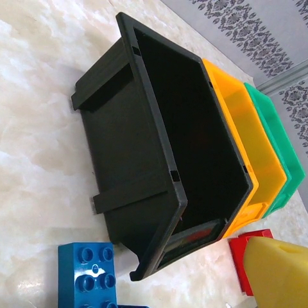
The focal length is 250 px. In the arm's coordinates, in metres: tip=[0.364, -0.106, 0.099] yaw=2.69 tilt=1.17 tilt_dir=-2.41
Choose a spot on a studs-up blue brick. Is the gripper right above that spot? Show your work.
Studs-up blue brick: pixel (87, 273)
Going straight down, the gripper lands at: (22, 270)
Error right in the image ≈ 0.032 m
Error up in the image ≈ 0.000 m
Image right, in the arm's axes = (cos(yaw), sin(yaw)) = (cos(2.69), sin(2.69)) = (-0.900, 0.436)
Image up, in the arm's axes = (-sin(yaw), cos(yaw)) = (-0.436, -0.900)
Move = error right * image right + error up * image up = 0.032 * (-0.900, 0.436) + 0.000 * (-0.436, -0.900) = (-0.029, 0.014) m
Goal = tip + move = (0.364, -0.106) + (-0.029, 0.014) = (0.335, -0.092) m
Distance to move = sqrt((-0.029)^2 + 0.014^2) = 0.032 m
Lined up (within 0.02 m)? 0.032 >= 0.02, so no
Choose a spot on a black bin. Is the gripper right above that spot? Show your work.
Black bin: pixel (127, 147)
Going straight down, the gripper lands at: (22, 270)
Error right in the image ≈ 0.039 m
Error up in the image ≈ 0.079 m
Image right, in the arm's axes = (cos(yaw), sin(yaw)) = (cos(2.69), sin(2.69)) = (-0.900, 0.436)
Image up, in the arm's axes = (-sin(yaw), cos(yaw)) = (-0.436, -0.900)
Move = error right * image right + error up * image up = 0.039 * (-0.900, 0.436) + 0.079 * (-0.436, -0.900) = (-0.070, -0.054) m
Goal = tip + move = (0.364, -0.106) + (-0.070, -0.054) = (0.294, -0.160) m
Distance to move = sqrt((-0.070)^2 + (-0.054)^2) = 0.088 m
Lined up (within 0.02 m)? 0.088 >= 0.02, so no
